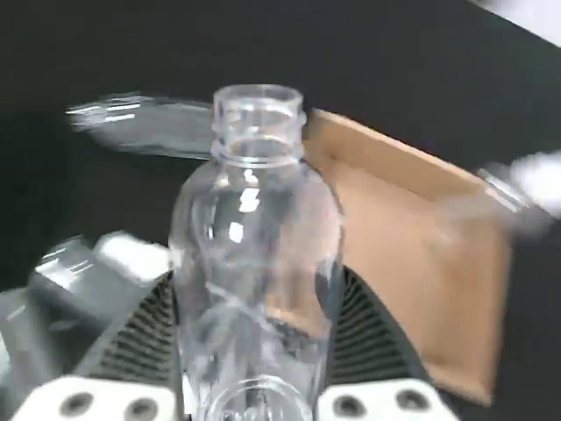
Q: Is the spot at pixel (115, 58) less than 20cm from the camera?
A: no
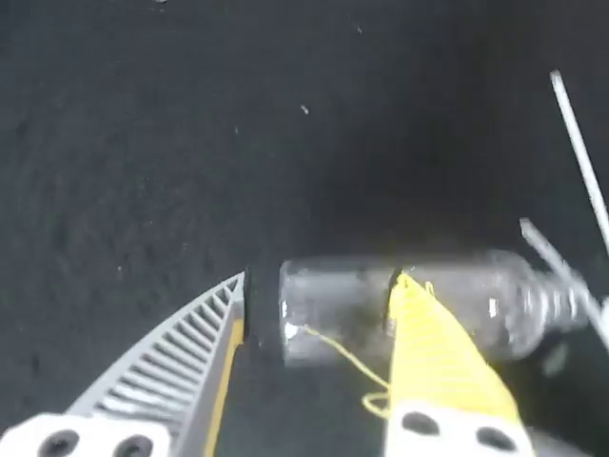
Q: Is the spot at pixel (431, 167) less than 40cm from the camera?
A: yes
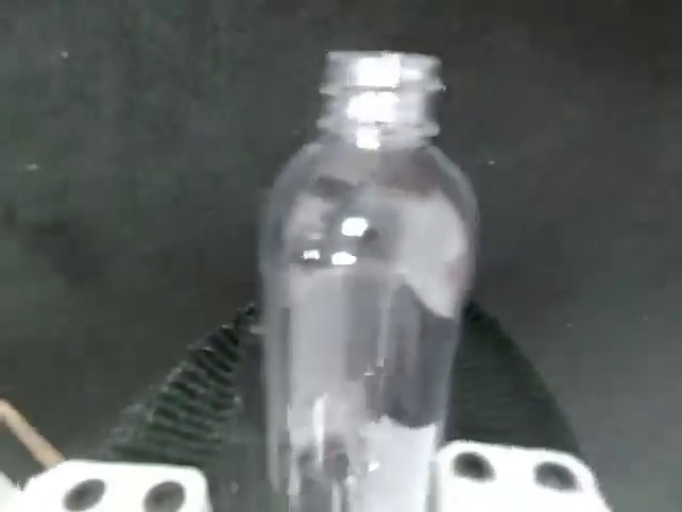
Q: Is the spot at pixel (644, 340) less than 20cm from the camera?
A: yes
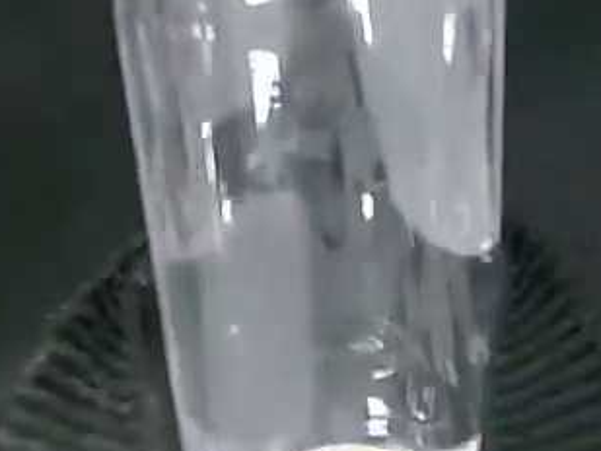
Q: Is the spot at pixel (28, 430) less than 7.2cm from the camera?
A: no
